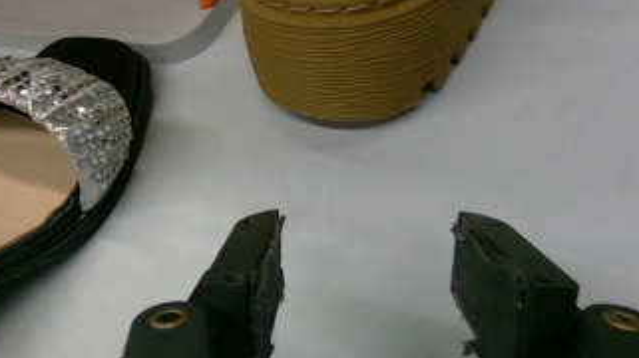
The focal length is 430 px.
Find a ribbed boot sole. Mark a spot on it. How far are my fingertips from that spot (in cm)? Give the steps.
Where the fingertips would meet: at (363, 241), depth ≈ 11.2 cm
Ribbed boot sole: at (347, 62), depth ≈ 14.7 cm
Ahead = object depth - fingertip depth = 14.7 - 11.2 = 3.5 cm
Right of the fingertips ≈ -0.3 cm
Down from the fingertips ≈ -5.9 cm
Total distance = √(ahead² + right² + down²) = √(3.5² + (-0.3)² + (-5.9)²) = 6.9 cm
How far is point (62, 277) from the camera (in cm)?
16.1
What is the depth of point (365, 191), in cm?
15.6
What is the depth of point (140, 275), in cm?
15.4
